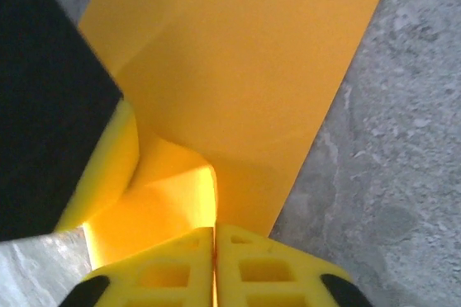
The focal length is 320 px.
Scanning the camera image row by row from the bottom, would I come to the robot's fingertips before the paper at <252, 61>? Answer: Yes.
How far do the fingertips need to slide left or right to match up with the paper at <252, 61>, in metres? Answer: Just about 0.013 meters right.
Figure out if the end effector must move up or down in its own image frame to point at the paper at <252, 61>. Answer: I'd say up.
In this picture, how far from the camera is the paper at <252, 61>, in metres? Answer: The depth is 0.112 meters.
